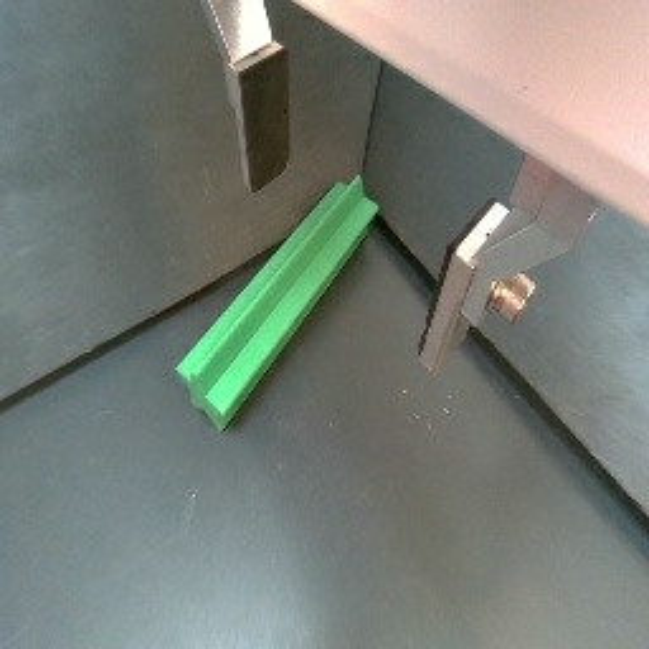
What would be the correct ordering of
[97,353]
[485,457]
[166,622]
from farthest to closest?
[97,353], [485,457], [166,622]

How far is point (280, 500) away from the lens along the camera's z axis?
0.642 feet

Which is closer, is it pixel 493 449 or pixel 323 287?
pixel 493 449

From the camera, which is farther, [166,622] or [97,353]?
[97,353]

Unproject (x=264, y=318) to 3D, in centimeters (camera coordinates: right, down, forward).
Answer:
(-2.9, -0.4, 22.1)

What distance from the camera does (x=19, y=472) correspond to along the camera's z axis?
199 mm

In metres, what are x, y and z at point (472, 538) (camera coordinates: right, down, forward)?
(0.075, 0.076, 0.189)

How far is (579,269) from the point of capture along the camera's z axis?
0.690 ft

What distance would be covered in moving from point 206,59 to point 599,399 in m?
0.262

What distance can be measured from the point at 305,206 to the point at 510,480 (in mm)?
179

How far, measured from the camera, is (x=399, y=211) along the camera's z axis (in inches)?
10.84

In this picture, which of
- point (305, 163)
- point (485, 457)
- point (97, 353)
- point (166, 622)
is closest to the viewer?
point (166, 622)

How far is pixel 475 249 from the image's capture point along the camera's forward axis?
0.346 ft

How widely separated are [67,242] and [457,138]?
23.9 centimetres

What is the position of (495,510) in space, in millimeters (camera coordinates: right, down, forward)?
(89, 68, 195)

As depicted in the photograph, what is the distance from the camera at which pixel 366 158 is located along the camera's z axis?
295 mm

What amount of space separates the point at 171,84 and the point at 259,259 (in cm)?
9.5

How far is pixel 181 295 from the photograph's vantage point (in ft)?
0.801

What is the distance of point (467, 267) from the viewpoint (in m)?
0.104

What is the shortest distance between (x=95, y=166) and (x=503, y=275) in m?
0.217

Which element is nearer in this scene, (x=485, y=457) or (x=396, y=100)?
(x=485, y=457)

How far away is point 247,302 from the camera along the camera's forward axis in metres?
0.220

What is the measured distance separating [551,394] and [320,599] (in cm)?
14.4
